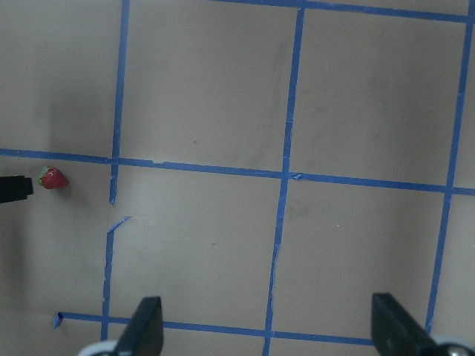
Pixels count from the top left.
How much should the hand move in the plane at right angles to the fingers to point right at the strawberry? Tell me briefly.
Just 0.268 m left and 0.027 m up.
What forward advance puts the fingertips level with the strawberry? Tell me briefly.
Approx. 0.308 m.
